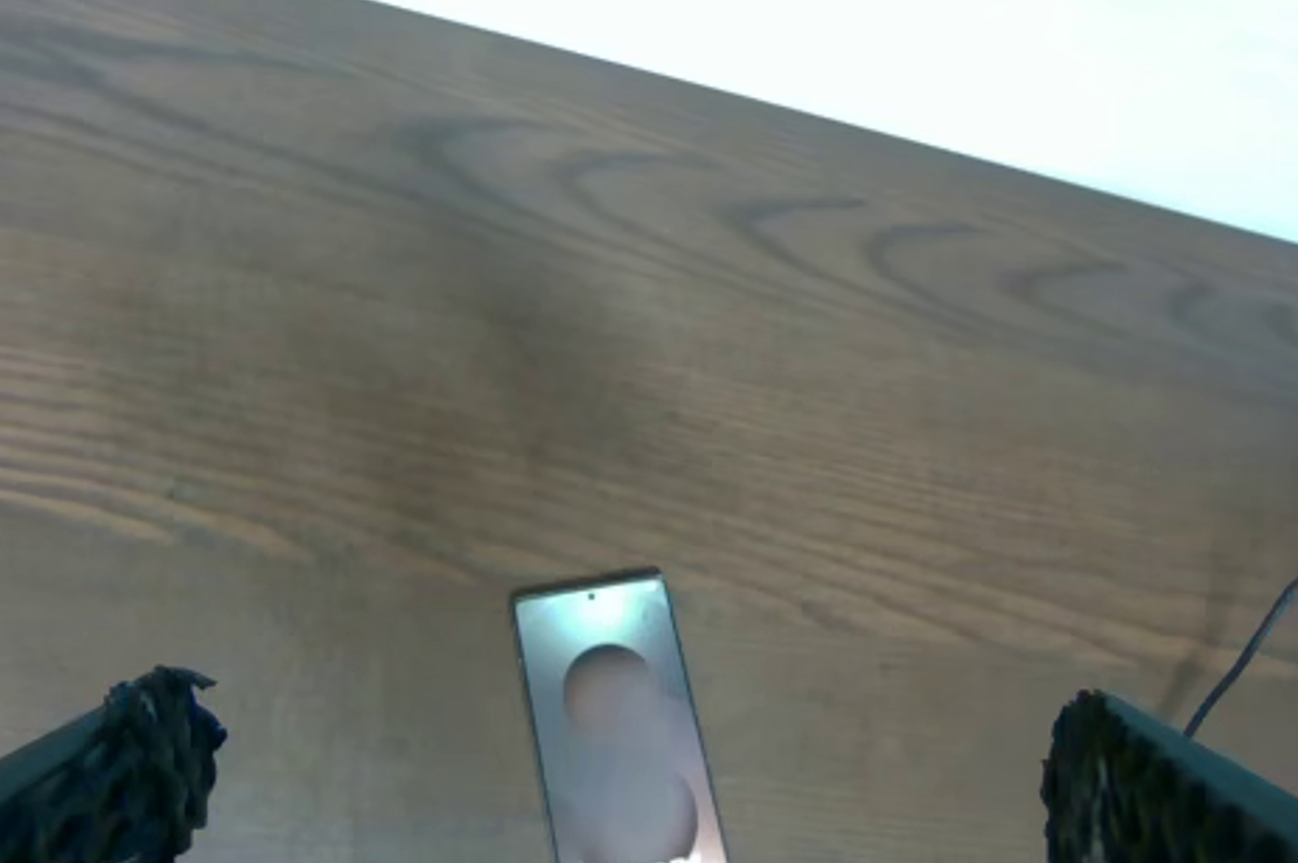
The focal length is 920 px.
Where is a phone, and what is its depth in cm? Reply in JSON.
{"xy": [612, 715], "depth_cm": 42.3}
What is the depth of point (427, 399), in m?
0.46
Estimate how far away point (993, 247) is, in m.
0.61
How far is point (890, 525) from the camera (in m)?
0.51
